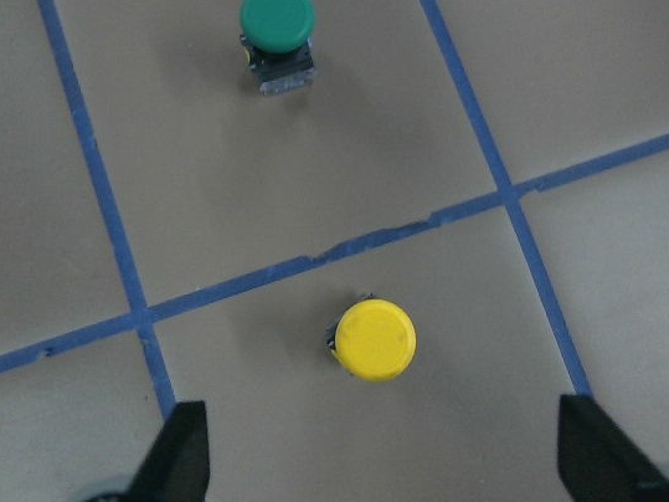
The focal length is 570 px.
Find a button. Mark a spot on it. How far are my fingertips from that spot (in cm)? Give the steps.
Where the fingertips would meet: pixel (379, 416), depth ~ 16.0 cm
Button: pixel (375, 338), depth ~ 27.5 cm
Forward = object depth - fingertip depth = 27.5 - 16.0 = 11.5 cm
Right of the fingertips ~ 0.6 cm
Down from the fingertips ~ 0.6 cm
Straight-line distance = sqrt(forward**2 + right**2 + down**2) = sqrt(11.5**2 + 0.6**2 + 0.6**2) = 11.5 cm
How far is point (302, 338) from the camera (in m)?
0.35
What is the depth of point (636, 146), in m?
0.38
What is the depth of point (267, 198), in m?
0.36
